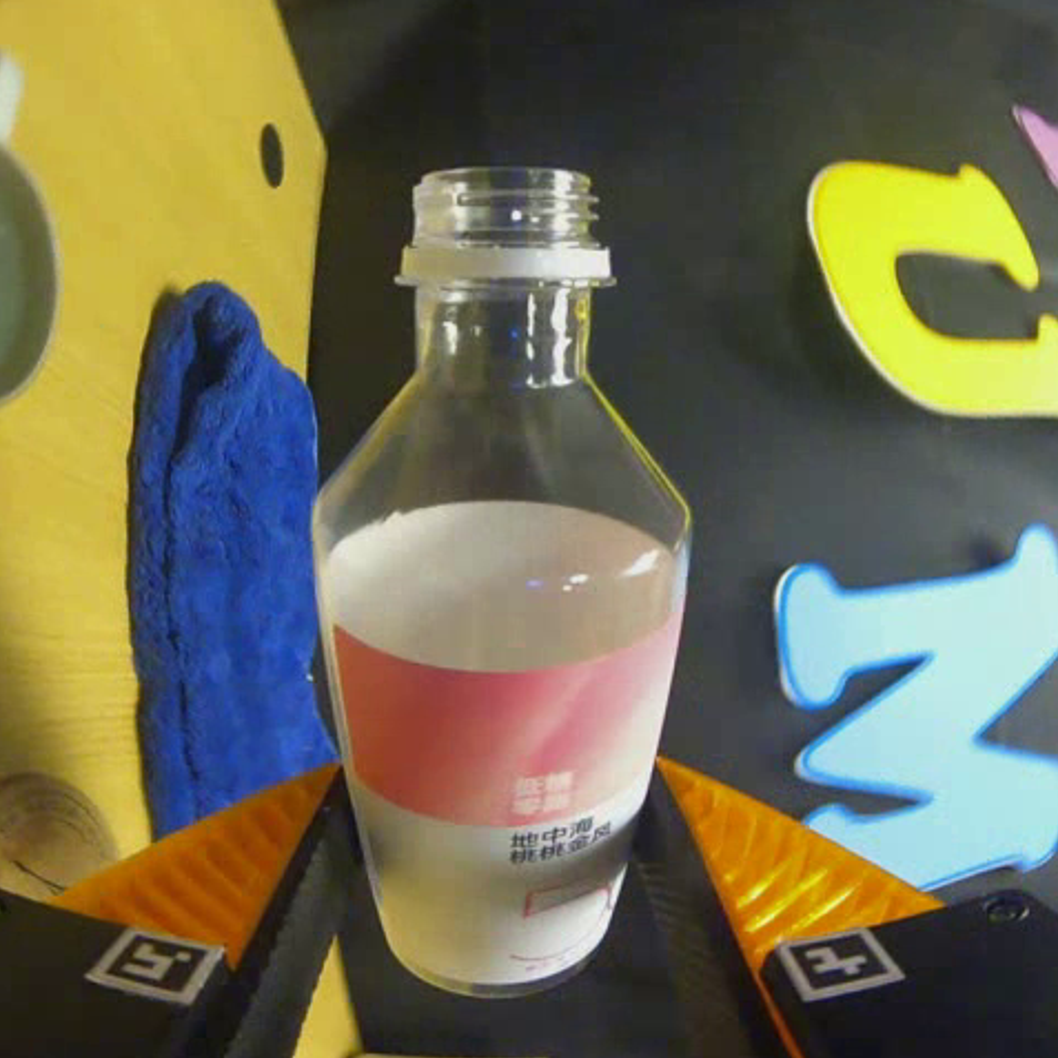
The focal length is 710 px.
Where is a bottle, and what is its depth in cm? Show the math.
Position in the image: (495, 511)
Edge pixels: (318, 582), (684, 582)
Size in the image = 684 - 318 = 366 px
Physical size ~ 5.1 cm
Depth = focal length * physical size / size in the image = 710 * 5.1 / 366 = 9.9 cm
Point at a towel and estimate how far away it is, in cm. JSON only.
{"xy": [218, 466], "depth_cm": 31.3}
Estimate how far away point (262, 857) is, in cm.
10.0
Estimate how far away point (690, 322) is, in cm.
57.2
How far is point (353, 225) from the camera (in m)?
0.609
